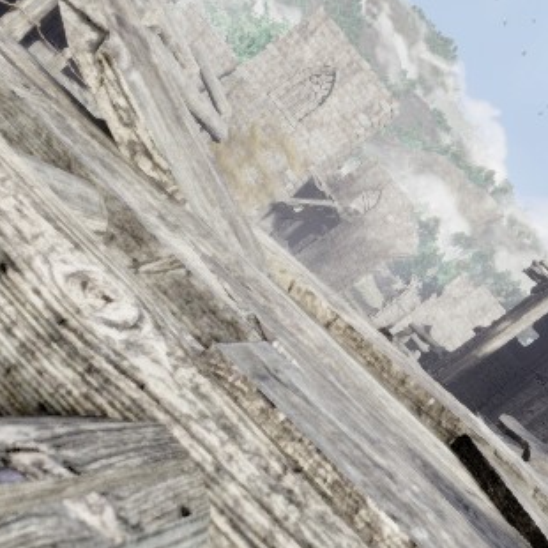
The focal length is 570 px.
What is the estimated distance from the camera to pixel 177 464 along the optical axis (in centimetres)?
77

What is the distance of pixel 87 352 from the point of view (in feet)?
2.81

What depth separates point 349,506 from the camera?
861 mm

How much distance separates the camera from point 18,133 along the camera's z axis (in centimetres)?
171

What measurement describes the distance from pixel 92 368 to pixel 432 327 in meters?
48.7

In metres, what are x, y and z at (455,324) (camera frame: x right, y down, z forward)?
(15.68, 4.25, 46.97)

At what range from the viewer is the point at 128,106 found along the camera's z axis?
202 centimetres

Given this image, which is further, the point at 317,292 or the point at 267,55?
the point at 267,55

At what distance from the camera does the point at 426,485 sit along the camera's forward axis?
1239 mm

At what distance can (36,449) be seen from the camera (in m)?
0.57

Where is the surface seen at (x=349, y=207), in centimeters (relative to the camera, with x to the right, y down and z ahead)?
(771, -666, 5519)

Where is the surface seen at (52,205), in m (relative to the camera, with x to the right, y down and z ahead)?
(-0.38, -0.12, 1.06)

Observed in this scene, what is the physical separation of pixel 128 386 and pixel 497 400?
831 inches

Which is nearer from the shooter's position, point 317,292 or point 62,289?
point 62,289

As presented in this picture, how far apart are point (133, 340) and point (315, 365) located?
76 centimetres

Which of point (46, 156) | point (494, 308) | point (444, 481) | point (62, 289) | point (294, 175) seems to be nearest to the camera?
point (62, 289)

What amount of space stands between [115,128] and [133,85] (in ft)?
0.54

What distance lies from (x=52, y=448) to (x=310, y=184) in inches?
1105

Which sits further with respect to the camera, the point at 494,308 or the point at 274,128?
the point at 494,308

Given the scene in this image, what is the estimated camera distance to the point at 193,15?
2846cm

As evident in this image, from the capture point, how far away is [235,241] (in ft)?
7.53

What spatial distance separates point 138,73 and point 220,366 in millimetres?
1542

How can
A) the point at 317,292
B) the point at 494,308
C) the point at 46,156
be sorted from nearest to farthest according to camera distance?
the point at 46,156 → the point at 317,292 → the point at 494,308
